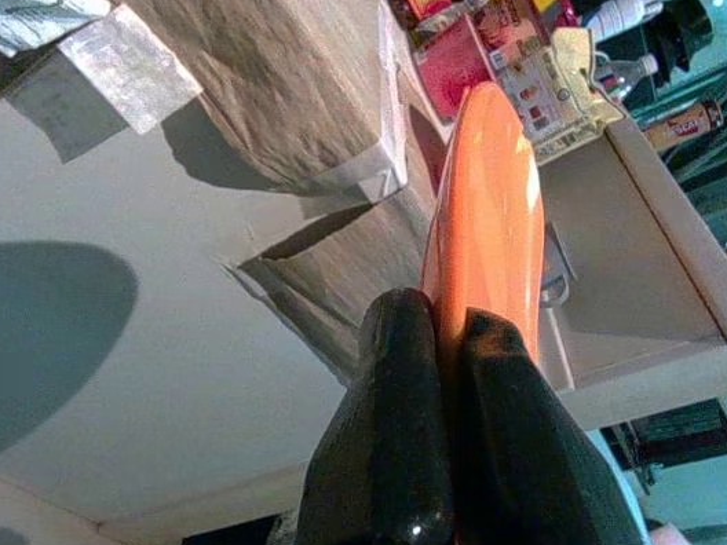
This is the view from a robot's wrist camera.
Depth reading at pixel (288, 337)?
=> around 59.2 cm
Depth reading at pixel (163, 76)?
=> around 37.8 cm
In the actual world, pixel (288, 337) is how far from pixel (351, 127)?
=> around 26.6 cm
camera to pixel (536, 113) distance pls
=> around 77.0 cm
